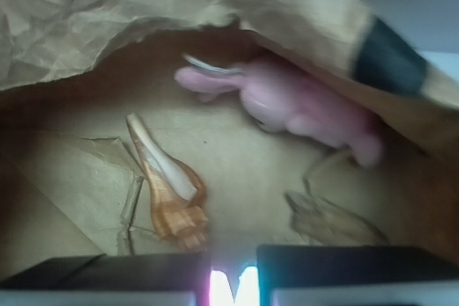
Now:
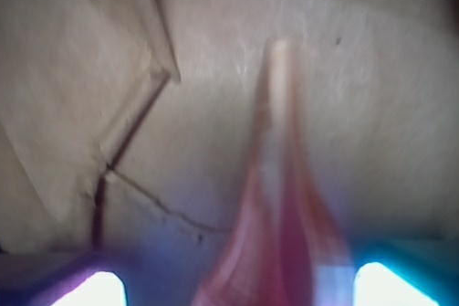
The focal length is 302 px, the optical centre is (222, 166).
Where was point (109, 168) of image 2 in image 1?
[130, 225]
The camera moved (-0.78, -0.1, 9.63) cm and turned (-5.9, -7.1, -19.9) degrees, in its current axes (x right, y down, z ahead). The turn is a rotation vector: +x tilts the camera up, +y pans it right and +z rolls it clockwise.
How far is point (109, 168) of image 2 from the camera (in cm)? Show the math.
In image 1: (130, 225)
Lens distortion: small
Without the rotation = (130, 225) rotated by (5.9, 7.1, 19.9) degrees = (161, 166)
Disparity in x = 161 - 109 = 52 px
Pixels from centre = 161 - 222 = -61 px
Depth = (focal length * move right - pixels from centre * move ahead) / disparity = (302 * (-0.78) - (-61) * 9.63) / 52 = (-235.56 - (-587.43)) / 52 = 351.87 / 52 = 6.8 cm
